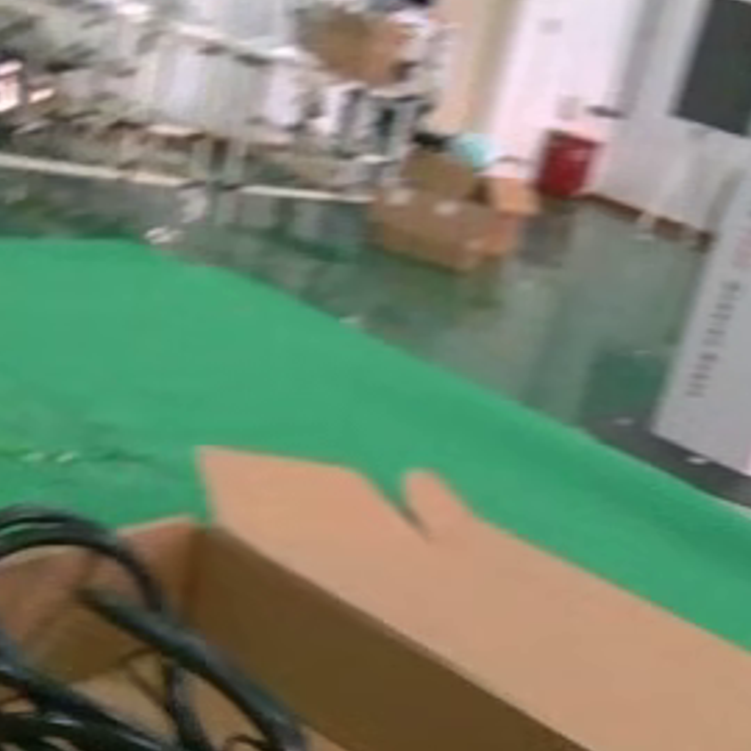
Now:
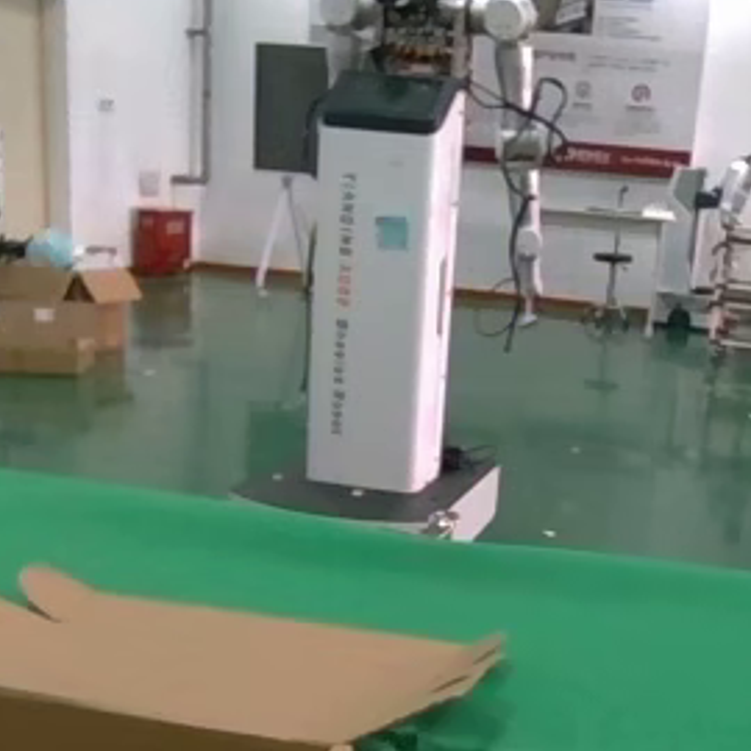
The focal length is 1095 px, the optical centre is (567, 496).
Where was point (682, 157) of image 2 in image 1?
out of view
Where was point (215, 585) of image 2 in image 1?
[594, 546]
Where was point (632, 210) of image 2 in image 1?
out of view
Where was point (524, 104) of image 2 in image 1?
out of view
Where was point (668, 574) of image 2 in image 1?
out of view
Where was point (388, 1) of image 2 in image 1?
out of view
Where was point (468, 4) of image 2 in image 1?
out of view
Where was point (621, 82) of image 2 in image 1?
out of view
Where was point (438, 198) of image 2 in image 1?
out of view
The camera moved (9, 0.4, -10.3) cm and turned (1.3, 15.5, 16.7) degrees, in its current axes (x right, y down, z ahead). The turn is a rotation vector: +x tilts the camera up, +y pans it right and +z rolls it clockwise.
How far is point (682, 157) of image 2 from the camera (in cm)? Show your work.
Same point in image 1: out of view, so can't triangulate
Estimated depth ~ 650.7 cm
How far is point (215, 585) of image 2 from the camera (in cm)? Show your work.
Same point in image 1: (594, 546)
Lens distortion: small
With the camera's turn undone = (594, 546) rotated by (-1.3, -15.5, -16.7) degrees = (314, 606)
Parallax in x = 314 - 215 = 99 px
Pixels from centre = 314 - 567 = -253 px
Depth = (focal length * move right - pixels from centre * move ahead) / parallax = (1095 * 9 - (-253) * (-10.3)) / 99 = (9855 - 2605.9) / 99 = 7249.1 / 99 = 73.2 cm
